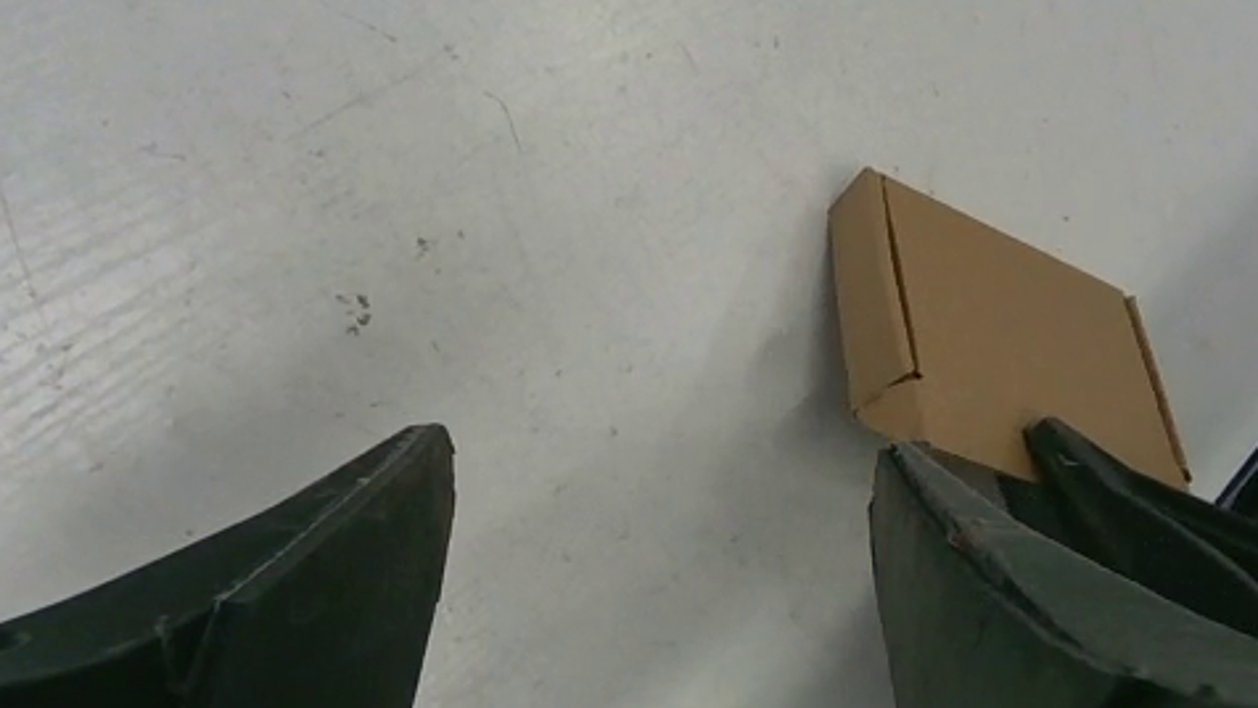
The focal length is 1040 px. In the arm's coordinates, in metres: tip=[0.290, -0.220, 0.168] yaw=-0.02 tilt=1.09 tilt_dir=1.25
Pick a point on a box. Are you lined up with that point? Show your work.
Box: pixel (995, 336)
Where the gripper would land if lowered vertically: (399, 460)
Gap right in the picture ≈ 0.172 m
Gap up in the picture ≈ 0.040 m
Picture right, in the arm's axes = (cos(yaw), sin(yaw)) = (cos(-0.02), sin(-0.02)) = (1.000, -0.020)
Picture up, in the arm's axes = (-sin(yaw), cos(yaw)) = (0.020, 1.000)
Move = gap right × picture right + gap up × picture up = 0.172 × (1.000, -0.020) + 0.040 × (0.020, 1.000) = (0.173, 0.037) m
Target = tip + move = (0.290, -0.220) + (0.173, 0.037) = (0.463, -0.183) m
Distance to move = √(0.173² + 0.037²) = 0.177 m
Lined up (within 0.02 m)? 0.177 ≥ 0.02, so no
